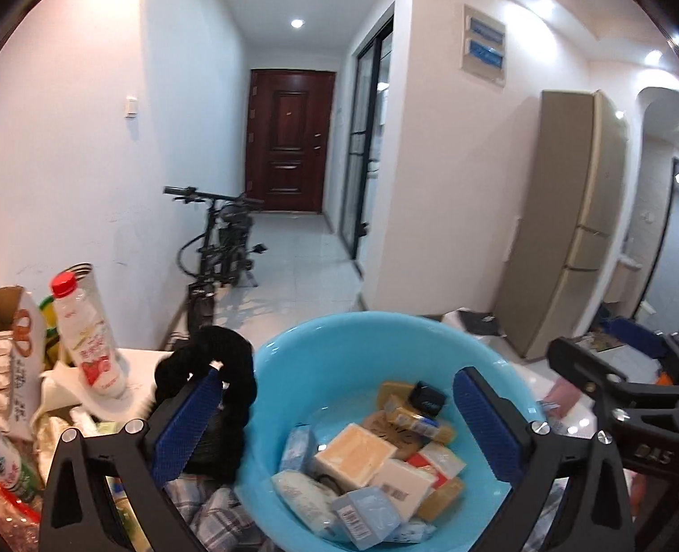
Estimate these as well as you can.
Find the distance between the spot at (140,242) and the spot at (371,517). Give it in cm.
136.4 centimeters
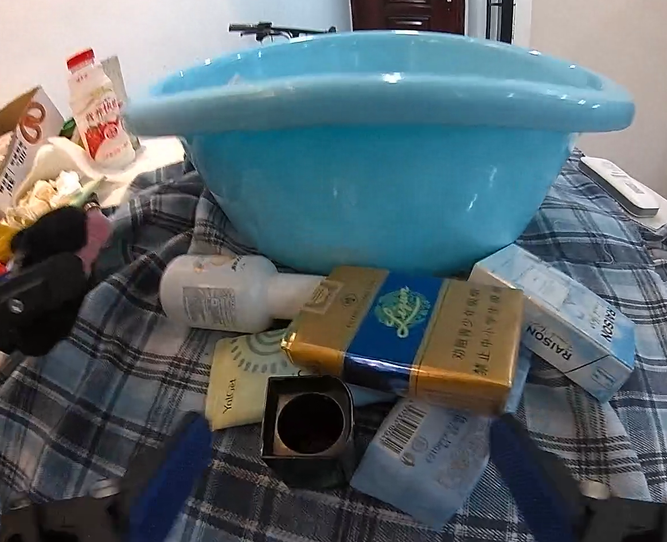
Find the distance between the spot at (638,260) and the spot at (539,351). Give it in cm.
14.3 centimeters
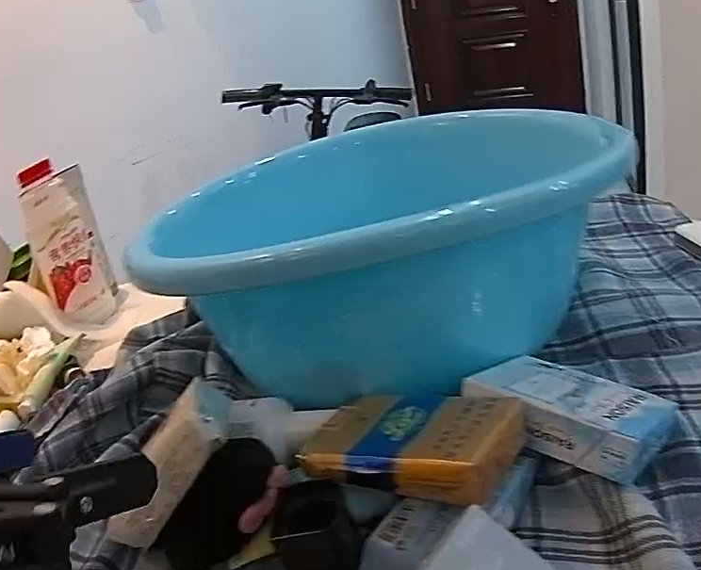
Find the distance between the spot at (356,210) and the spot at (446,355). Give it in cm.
23.0 centimeters
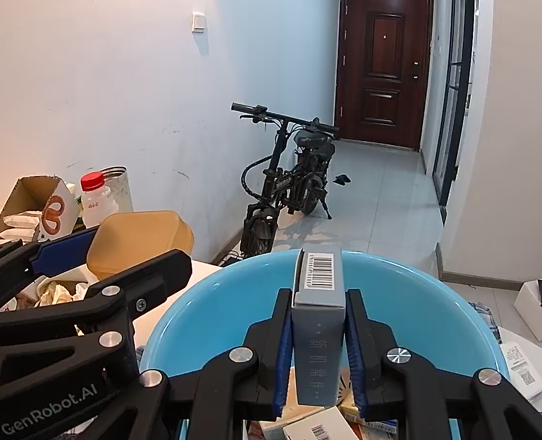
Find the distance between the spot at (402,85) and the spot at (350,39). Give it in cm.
87.9 centimeters
